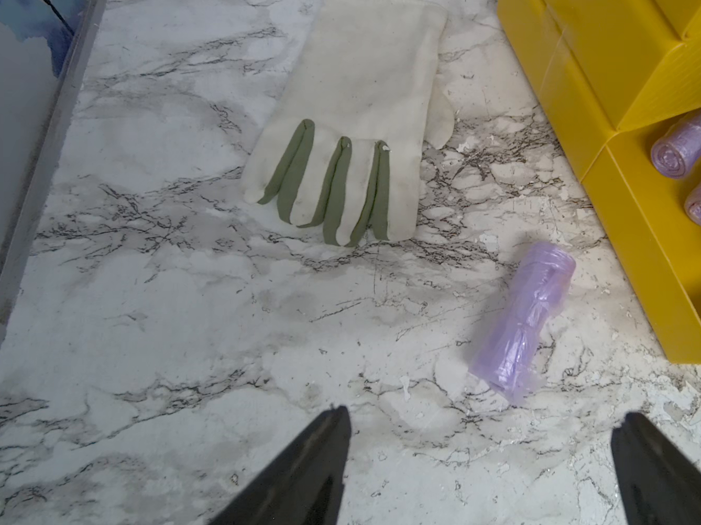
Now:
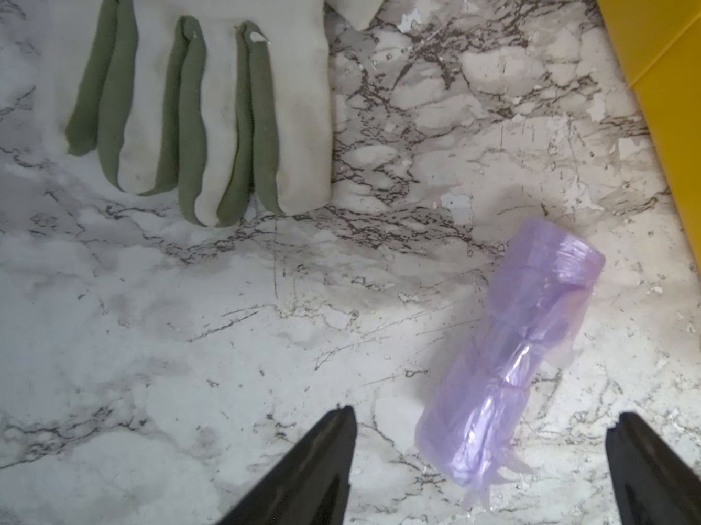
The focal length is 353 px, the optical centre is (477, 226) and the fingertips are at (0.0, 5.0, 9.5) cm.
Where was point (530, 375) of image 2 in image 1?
[540, 326]
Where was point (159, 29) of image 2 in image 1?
[328, 141]
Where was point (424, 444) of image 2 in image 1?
[477, 367]
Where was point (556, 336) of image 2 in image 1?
[553, 301]
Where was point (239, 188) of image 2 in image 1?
[362, 225]
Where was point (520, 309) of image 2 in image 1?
[532, 284]
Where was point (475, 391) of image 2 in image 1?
[510, 327]
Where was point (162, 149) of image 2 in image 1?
[319, 201]
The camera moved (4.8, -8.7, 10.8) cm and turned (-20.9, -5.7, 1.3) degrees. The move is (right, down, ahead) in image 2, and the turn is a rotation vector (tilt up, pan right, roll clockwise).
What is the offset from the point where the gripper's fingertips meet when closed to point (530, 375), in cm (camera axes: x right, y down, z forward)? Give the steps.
Match in image 1: (540, 326)
Lens distortion: small
Corrected for the turn = (540, 326) rotated by (20.9, 5.7, -1.3) degrees = (575, 193)
Disparity in y = 193 - 375 = -182 px
Pixels from centre = 193 - 226 = -33 px
Depth = (focal length * move down - pixels from centre * move ahead) / disparity = (353 * (-8.7) - (-33) * 10.8) / (-182) = (-3071.1 - (-356.4)) / (-182) = -2714.7 / (-182) = 14.9 cm
Right of the camera ≈ 2.2 cm
Down from the camera ≈ 5.9 cm
Offset = (right, down, depth) - fingertips = (2.2, 5.9, 14.9) - (0.0, 5.0, 9.5) = (2.2, 0.9, 5.4) cm
Would the fingertips close on that exact spot? no
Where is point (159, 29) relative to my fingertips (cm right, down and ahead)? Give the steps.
Match in image 1: (328, 141)
Lens distortion: small
Corrected for the turn = (328, 141) rotated by (20.9, 5.7, -1.3) degrees = (343, -5)
Disparity in x = 343 - 159 = 184 px
Pixels from centre = 343 - 477 = -134 px
Depth = (focal length * move right - pixels from centre * move ahead) / disparity = (353 * 4.8 - (-134) * 10.8) / 184 = (1694.4 - (-1447.2)) / 184 = 3141.6 / 184 = 17.1 cm
Right of the camera ≈ -15.5 cm
Down from the camera ≈ -9.0 cm
Offset = (right, down, depth) - fingertips = (-15.5, -9.0, 17.1) - (0.0, 5.0, 9.5) = (-15.5, -14.0, 7.6) cm
Would the fingertips close on that exact spot? no
